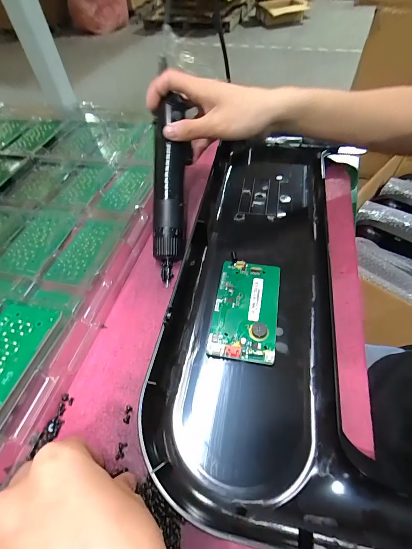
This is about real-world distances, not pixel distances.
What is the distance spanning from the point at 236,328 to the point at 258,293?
0.046 meters

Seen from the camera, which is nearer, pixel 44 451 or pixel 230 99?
pixel 44 451

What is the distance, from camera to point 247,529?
0.183 meters

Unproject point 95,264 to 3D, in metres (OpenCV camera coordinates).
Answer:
(-0.123, -0.011, 0.326)

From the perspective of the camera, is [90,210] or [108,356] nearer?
[108,356]

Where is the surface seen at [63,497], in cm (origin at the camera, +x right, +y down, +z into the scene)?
(-6.1, 9.6, 12.7)

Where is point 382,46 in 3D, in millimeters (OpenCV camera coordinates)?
(506, -656, 845)

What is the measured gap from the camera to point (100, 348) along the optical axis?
0.279 meters

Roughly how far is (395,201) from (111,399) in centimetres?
92.2

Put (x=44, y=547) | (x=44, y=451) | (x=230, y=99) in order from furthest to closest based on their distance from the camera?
1. (x=230, y=99)
2. (x=44, y=451)
3. (x=44, y=547)

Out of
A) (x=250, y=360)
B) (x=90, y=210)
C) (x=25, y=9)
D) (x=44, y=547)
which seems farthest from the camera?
(x=25, y=9)

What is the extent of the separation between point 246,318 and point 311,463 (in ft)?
0.403

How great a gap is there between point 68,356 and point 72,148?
0.369 m

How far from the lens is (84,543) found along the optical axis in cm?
11.1

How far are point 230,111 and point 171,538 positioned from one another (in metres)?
0.358

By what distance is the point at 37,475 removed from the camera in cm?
13.8

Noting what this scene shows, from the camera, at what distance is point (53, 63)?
533 millimetres

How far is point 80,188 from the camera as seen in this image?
41.9cm

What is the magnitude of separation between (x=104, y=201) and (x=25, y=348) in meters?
0.217

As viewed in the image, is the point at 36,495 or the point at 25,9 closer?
the point at 36,495

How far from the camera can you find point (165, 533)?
0.191 m

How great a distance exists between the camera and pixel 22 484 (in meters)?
0.138

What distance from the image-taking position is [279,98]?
0.300 metres
